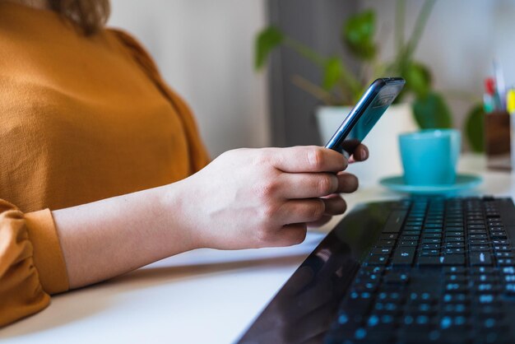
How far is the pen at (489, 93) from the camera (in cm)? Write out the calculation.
Edges: (488, 77), (489, 113)
Actual size across the view: about 7.4 cm
Apparent size = sqrt((489 - 488)^2 + (113 - 77)^2) = 36 px
Focal length: about 590 px
Depth = focal length * actual size / apparent size = 590 * 7.4 / 36 = 121.3 cm
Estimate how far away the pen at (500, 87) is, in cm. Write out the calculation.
Edges: (496, 59), (504, 110)
Actual size across the view: about 10.6 cm
Apparent size = sqrt((504 - 496)^2 + (110 - 59)^2) = 52 px
Depth = focal length * actual size / apparent size = 590 * 10.6 / 52 = 120.3 cm
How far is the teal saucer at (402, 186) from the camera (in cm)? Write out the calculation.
Edges: (381, 185), (482, 181)
Actual size across the view: about 15.6 cm
Apparent size = sqrt((482 - 381)^2 + (185 - 181)^2) = 101 px
Depth = focal length * actual size / apparent size = 590 * 15.6 / 101 = 91.1 cm
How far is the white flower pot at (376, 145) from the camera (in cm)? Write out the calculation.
Edges: (318, 128), (418, 128)
Actual size across the view: about 19.9 cm
Apparent size = 418 - 318 = 100 px
Depth = focal length * actual size / apparent size = 590 * 19.9 / 100 = 117.4 cm
